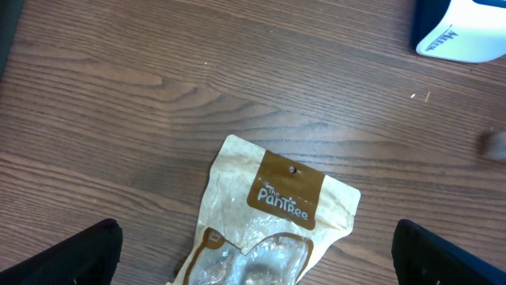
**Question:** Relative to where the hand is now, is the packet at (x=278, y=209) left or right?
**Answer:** right

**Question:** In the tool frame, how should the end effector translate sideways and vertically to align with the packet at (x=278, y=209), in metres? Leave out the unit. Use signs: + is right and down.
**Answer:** 0.026, 0.106

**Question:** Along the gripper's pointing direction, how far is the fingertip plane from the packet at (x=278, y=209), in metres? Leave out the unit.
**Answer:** 0.139

